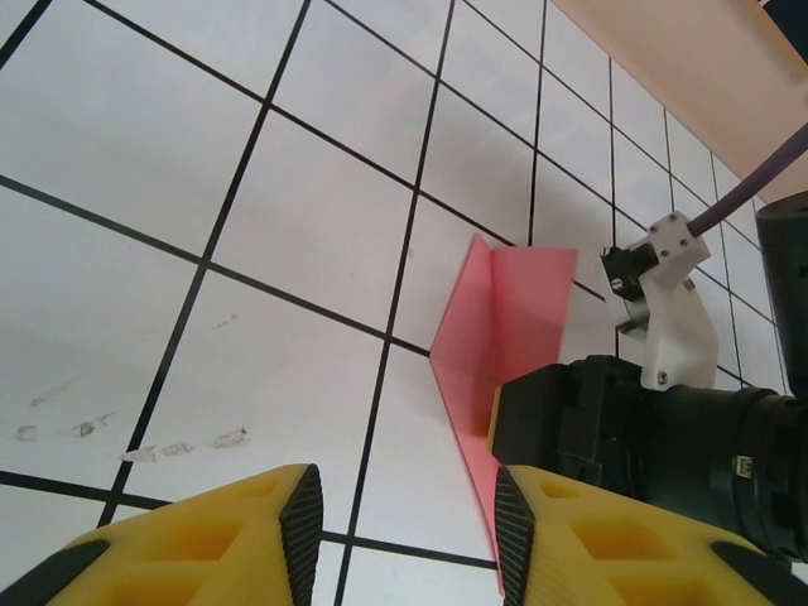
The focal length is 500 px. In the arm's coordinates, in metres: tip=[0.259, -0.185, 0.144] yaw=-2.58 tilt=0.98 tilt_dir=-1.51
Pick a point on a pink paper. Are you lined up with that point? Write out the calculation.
Pink paper: at (500, 328)
Where the gripper would land if lowered vertically: (207, 488)
Error right in the image ≈ 0.164 m
Error up in the image ≈ 0.095 m
Image right, in the arm's axes = (cos(yaw), sin(yaw)) = (cos(-2.58), sin(-2.58)) = (-0.846, -0.533)
Image up, in the arm's axes = (-sin(yaw), cos(yaw)) = (0.533, -0.846)
Move = error right · image right + error up · image up = 0.164 · (-0.846, -0.533) + 0.095 · (0.533, -0.846) = (-0.088, -0.168) m
Target = tip + move = (0.259, -0.185) + (-0.088, -0.168) = (0.171, -0.353) m
Length of the move = √((-0.088)² + (-0.168)²) = 0.190 m
Lined up (within 0.02 m)? 0.190 ≥ 0.02, so no
